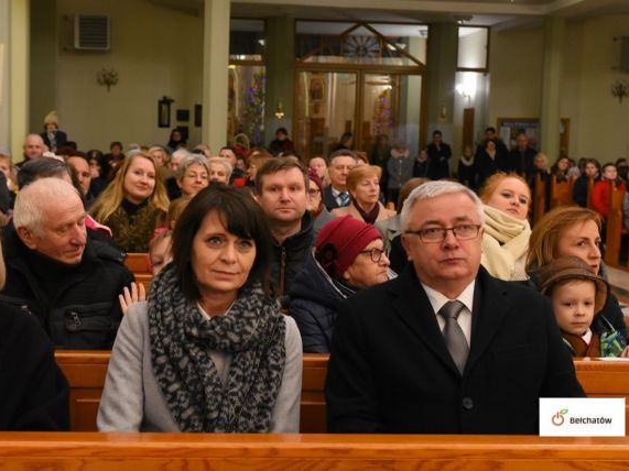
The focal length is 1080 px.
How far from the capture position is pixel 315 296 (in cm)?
373

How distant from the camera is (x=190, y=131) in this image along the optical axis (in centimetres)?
2292

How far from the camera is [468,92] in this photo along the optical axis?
25.4 m

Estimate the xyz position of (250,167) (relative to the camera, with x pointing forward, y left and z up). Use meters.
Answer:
(11.19, 0.66, 0.70)

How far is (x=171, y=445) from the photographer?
7.48ft

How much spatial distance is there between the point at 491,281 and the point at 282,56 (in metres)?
21.1

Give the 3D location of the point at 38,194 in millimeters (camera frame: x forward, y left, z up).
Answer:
(4031, 1031, 154)

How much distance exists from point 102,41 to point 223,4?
15.4 ft

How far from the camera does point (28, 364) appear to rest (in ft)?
9.55

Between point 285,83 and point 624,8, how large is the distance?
7281mm

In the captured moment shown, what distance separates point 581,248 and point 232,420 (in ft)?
6.89

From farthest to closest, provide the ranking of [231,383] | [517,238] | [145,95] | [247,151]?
[145,95] → [247,151] → [517,238] → [231,383]

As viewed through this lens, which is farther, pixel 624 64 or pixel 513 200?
pixel 624 64

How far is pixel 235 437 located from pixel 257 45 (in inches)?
886

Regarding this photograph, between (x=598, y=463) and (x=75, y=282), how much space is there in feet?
7.02

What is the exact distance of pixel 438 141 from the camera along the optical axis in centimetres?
2313

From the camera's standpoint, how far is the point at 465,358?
9.44 feet

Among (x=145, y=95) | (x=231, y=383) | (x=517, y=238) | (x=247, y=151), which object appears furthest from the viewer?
(x=145, y=95)

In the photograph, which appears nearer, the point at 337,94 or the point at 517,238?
the point at 517,238

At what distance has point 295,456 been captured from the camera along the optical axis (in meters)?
2.31

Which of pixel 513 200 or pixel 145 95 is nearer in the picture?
pixel 513 200

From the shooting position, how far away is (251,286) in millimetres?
3014

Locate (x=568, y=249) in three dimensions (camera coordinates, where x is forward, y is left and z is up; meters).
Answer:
(4.42, -1.04, -0.06)
